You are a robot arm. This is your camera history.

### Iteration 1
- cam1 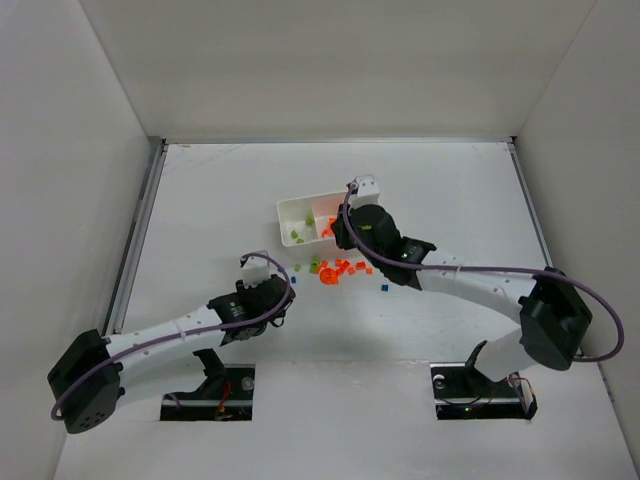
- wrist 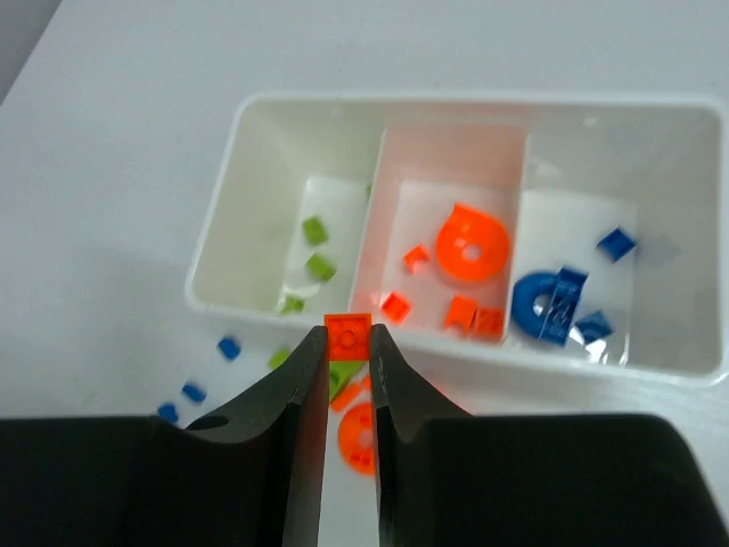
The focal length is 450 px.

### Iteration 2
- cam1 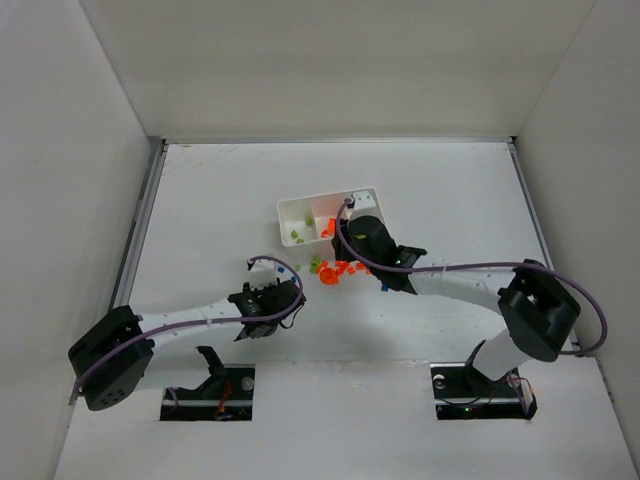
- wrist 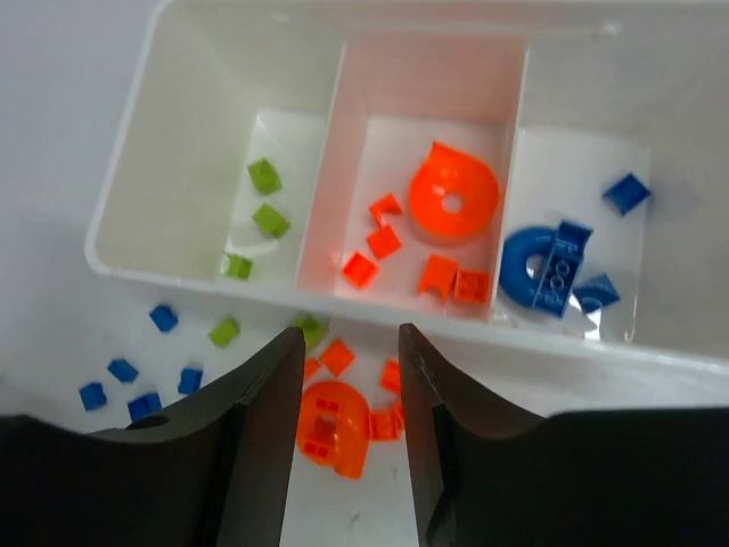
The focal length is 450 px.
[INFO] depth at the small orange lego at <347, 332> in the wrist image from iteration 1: 14.1 cm.
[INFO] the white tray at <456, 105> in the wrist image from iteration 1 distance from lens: 25.1 cm.
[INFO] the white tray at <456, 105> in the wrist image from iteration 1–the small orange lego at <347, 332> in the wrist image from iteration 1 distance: 16.8 cm.
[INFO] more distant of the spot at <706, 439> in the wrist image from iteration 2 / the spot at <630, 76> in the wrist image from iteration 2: The spot at <630, 76> in the wrist image from iteration 2.
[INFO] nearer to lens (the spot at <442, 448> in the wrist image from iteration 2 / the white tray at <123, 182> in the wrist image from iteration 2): The spot at <442, 448> in the wrist image from iteration 2.
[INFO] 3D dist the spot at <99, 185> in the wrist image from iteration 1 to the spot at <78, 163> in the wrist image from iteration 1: 4.2 cm.
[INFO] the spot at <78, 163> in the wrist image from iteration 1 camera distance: 43.6 cm.
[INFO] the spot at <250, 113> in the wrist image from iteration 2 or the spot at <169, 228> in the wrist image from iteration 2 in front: The spot at <169, 228> in the wrist image from iteration 2.
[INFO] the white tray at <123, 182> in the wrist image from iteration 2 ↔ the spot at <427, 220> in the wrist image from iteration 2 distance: 15.0 cm.
